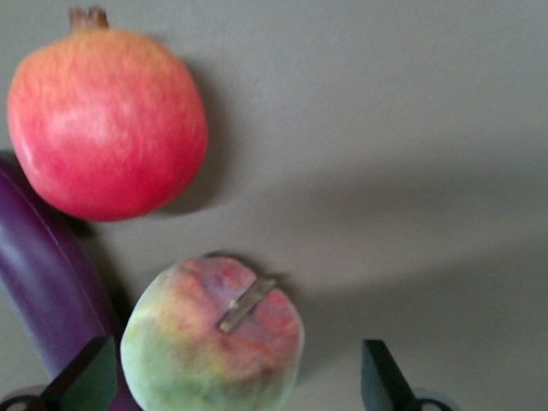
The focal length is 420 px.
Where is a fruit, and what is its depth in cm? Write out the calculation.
Pixel: (106, 121)
Edge pixels: (32, 53), (179, 194)
Span in the image = √((179 − 32)² + (194 − 53)²) = 204 px
True span ≈ 7.5 cm
Distance from the camera = focal length × true span ÷ span in the image = 420 × 7.5 ÷ 204 = 15.4 cm
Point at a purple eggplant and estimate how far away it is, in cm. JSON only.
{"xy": [24, 240], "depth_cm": 19.1}
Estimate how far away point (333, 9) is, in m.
0.200
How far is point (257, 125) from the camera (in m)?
0.210
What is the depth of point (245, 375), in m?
0.165
